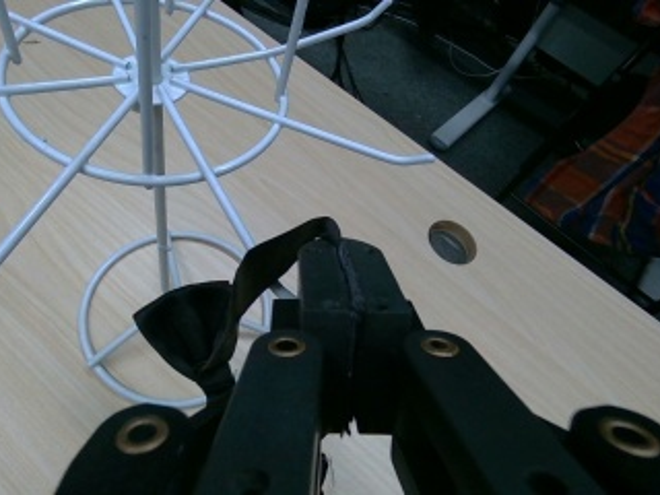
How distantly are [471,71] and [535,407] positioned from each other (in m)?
1.581

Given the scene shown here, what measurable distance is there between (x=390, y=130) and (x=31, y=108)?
35.0 cm

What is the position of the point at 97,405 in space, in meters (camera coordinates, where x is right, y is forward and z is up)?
(-0.150, 0.277, -0.102)

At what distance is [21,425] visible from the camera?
26.0 cm

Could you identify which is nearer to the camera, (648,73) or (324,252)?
(324,252)

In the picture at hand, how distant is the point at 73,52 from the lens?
0.427 m

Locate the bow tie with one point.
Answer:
[190, 326]

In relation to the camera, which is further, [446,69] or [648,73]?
[446,69]

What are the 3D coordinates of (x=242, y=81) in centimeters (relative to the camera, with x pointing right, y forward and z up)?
(-9.4, 47.1, 17.7)

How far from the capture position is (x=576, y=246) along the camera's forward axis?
51.99 inches

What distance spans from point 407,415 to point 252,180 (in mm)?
353

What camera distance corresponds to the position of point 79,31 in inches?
17.56

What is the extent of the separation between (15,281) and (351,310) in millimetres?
316

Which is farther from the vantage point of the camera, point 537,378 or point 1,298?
point 537,378

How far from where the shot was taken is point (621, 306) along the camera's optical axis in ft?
1.481

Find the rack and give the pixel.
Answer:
(153, 133)

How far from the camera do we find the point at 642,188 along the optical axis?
896mm

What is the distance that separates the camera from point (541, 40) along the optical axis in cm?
145.6

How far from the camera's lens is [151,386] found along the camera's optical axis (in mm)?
292
